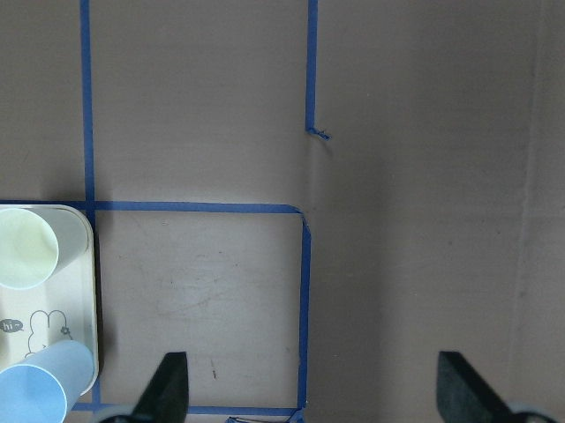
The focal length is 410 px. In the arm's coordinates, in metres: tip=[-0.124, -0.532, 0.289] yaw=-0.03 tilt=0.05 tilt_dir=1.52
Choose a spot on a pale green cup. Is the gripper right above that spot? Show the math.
Pale green cup: pixel (22, 246)
Going straight down, the gripper lands at: (298, 248)
Offset right in the picture ~ -0.306 m
Offset up in the picture ~ 0.008 m
Picture right, in the arm's axes = (cos(yaw), sin(yaw)) = (cos(-0.03), sin(-0.03)) = (1.000, -0.030)
Picture up, in the arm's axes = (-sin(yaw), cos(yaw)) = (0.030, 1.000)
Move = offset right * picture right + offset up * picture up = -0.306 * (1.000, -0.030) + 0.008 * (0.030, 1.000) = (-0.306, 0.017) m
Target = tip + move = (-0.124, -0.532) + (-0.306, 0.017) = (-0.430, -0.515) m
Distance to move = sqrt((-0.306)**2 + 0.017**2) = 0.306 m
Lined up (within 0.02 m)? 0.306 >= 0.02, so no
